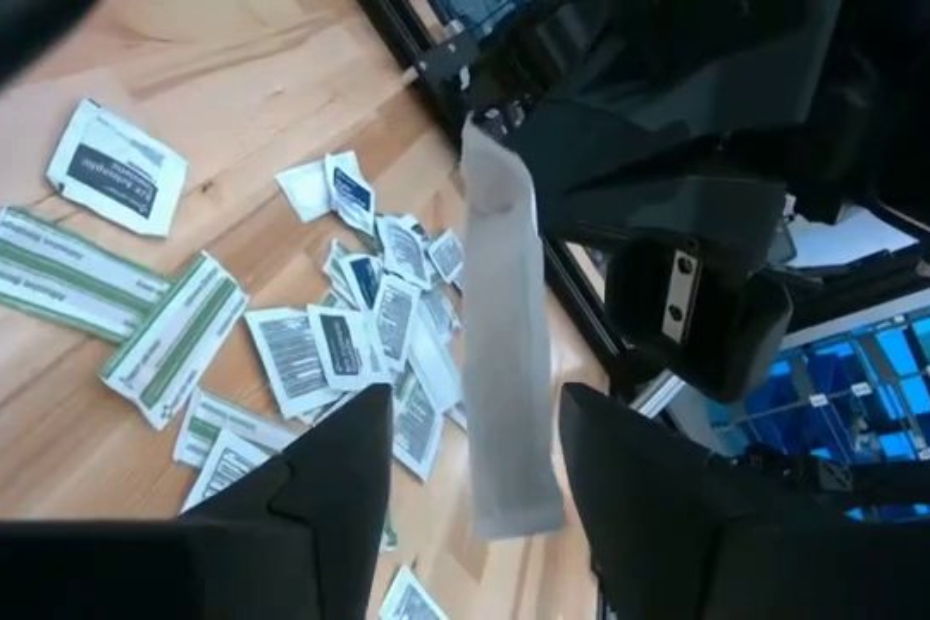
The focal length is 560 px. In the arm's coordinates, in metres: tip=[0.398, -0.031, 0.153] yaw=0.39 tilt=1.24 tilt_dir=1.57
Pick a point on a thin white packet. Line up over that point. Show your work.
Thin white packet: at (507, 347)
Going straight down, the gripper lands at: (111, 575)
Gap right in the picture ≈ -0.002 m
Gap up in the picture ≈ 0.011 m
Picture right, in the arm's axes = (cos(yaw), sin(yaw)) = (cos(0.39), sin(0.39)) = (0.925, 0.380)
Picture up, in the arm's axes = (-sin(yaw), cos(yaw)) = (-0.380, 0.925)
Move = gap right * picture right + gap up * picture up = -0.002 * (0.925, 0.380) + 0.011 * (-0.380, 0.925) = (-0.006, 0.009) m
New position = tip + move = (0.398, -0.031) + (-0.006, 0.009) = (0.392, -0.022) m
Length of the move = sqrt((-0.006)^2 + 0.009^2) = 0.011 m
Lined up already (within 0.02 m)? 0.011 < 0.02, so yes
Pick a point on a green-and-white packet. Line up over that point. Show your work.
Green-and-white packet: at (155, 367)
Going straight down, the gripper lands at: (111, 575)
Gap right in the picture ≈ -0.013 m (as if seen from straight overhead; perspective puts the point's pixel right of the landing spot)
Gap up in the picture ≈ 0.078 m
Picture right, in the arm's axes = (cos(yaw), sin(yaw)) = (cos(0.39), sin(0.39)) = (0.925, 0.380)
Picture up, in the arm's axes = (-sin(yaw), cos(yaw)) = (-0.380, 0.925)
Move = gap right * picture right + gap up * picture up = -0.013 * (0.925, 0.380) + 0.078 * (-0.380, 0.925) = (-0.042, 0.067) m
New position = tip + move = (0.398, -0.031) + (-0.042, 0.067) = (0.356, 0.036) m
Length of the move = sqrt((-0.042)^2 + 0.067^2) = 0.079 m
Lined up already (within 0.02 m)? 0.079 >= 0.02, so no
